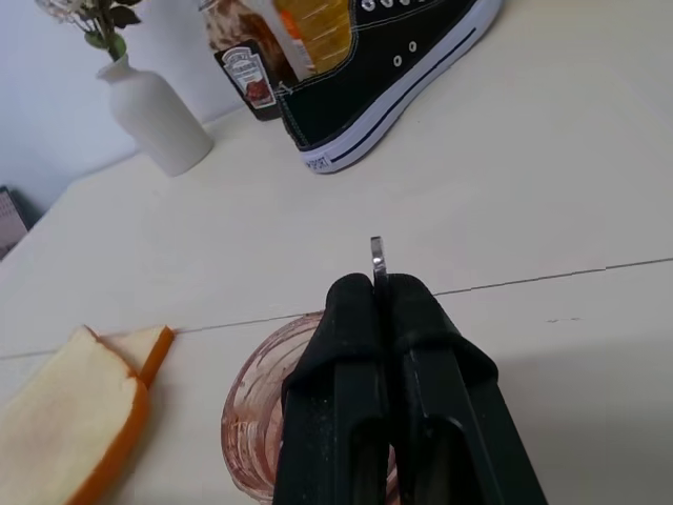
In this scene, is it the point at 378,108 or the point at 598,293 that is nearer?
the point at 598,293

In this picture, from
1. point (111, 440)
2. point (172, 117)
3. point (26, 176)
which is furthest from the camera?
point (26, 176)

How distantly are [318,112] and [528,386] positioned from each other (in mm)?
244

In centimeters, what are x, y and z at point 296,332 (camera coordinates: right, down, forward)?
(-1.2, 2.6, 13.4)

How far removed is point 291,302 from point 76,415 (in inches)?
6.00

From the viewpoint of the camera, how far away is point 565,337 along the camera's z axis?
0.551ft

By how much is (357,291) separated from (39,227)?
32.76 inches

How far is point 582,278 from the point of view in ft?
0.594

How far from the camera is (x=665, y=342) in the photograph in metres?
0.150

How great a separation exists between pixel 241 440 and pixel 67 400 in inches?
8.31

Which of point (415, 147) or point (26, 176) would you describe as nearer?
point (415, 147)

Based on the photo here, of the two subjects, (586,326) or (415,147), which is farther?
(415,147)

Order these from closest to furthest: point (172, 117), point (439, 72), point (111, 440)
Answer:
point (111, 440) < point (439, 72) < point (172, 117)

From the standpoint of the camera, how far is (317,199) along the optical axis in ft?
1.100

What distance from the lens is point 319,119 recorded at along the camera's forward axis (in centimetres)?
32.3

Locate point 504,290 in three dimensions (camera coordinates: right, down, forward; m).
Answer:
(0.082, 0.018, 0.196)

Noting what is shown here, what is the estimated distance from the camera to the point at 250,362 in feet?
0.448

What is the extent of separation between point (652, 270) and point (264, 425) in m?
0.165

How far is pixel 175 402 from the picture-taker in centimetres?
25.7

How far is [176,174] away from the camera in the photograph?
1.765 feet

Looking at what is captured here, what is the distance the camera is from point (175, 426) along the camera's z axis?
243mm

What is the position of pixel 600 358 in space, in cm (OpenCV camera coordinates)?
(10.3, 4.0, 15.6)

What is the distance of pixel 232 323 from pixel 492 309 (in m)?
0.169
